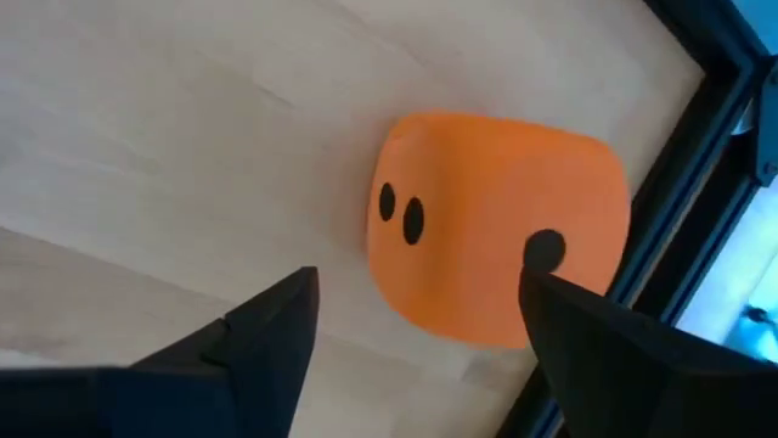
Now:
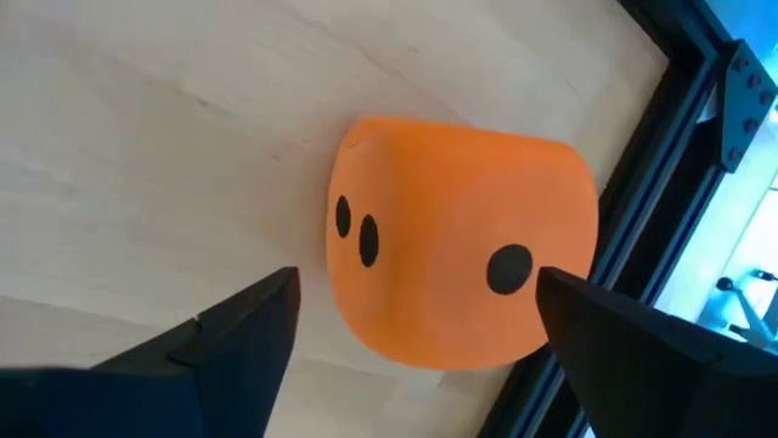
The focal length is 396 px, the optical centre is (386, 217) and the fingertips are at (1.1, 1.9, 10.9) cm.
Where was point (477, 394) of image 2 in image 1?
[500, 389]
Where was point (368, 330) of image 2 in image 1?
[409, 305]
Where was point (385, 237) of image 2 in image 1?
[430, 217]
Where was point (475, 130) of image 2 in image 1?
[518, 123]
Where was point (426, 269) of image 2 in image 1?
[467, 247]
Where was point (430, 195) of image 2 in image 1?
[475, 179]
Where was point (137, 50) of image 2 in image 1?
[216, 44]
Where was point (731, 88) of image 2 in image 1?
[767, 102]
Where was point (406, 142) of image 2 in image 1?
[453, 132]
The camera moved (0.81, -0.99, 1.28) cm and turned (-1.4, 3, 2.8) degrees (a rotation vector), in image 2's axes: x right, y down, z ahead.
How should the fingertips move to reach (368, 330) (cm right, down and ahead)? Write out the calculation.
Match in image 1: (409, 305)
Lens distortion: small
With the camera's turn undone = (409, 305) rotated by (1.4, -3, -2.8) degrees = (392, 294)
Shift in y = 294 − 330 = -36 px
Pixels from centre = 294 − 217 = 77 px
Depth = (focal length × move down − pixels from centre × move ahead) / shift = (396 × (-0.99) − 77 × 1.28) / (-36) = (-392.04 − 98.56) / (-36) = -490.6 / (-36) = 13.6 cm
Right of the camera = (x − centre x) × depth / focal length = (368 − 386) × 13.6 / 396 = -0.6 cm
Down from the camera = (y − centre y) × depth / focal length = (330 − 217) × 13.6 / 396 = 3.9 cm
Offset = (right, down, depth) − fingertips = (-0.6, 3.9, 13.6) − (1.1, 1.9, 10.9) = (-1.7, 2.0, 2.7) cm
If I closed now, would that point be between the fingertips? no
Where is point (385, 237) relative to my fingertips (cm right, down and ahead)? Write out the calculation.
Match in image 1: (430, 217)
Lens distortion: small
With the camera's turn undone = (430, 217) rotated by (1.4, -3, -2.8) degrees = (409, 206)
Shift in y = 206 − 237 = -31 px
Pixels from centre = 206 − 217 = -11 px
Depth = (focal length × move down − pixels from centre × move ahead) / shift = (396 × (-0.99) − (-11) × 1.28) / (-31) = (-392.04 − (-14.08)) / (-31) = -377.96 / (-31) = 12.2 cm
Right of the camera = (x − centre x) × depth / focal length = (385 − 386) × 12.2 / 396 = 0.0 cm
Down from the camera = (y − centre y) × depth / focal length = (237 − 217) × 12.2 / 396 = 0.6 cm
Offset = (right, down, depth) − fingertips = (0.0, 0.6, 12.2) − (1.1, 1.9, 10.9) = (-1.1, -1.3, 1.3) cm
If I closed now, would that point be between the fingertips? no
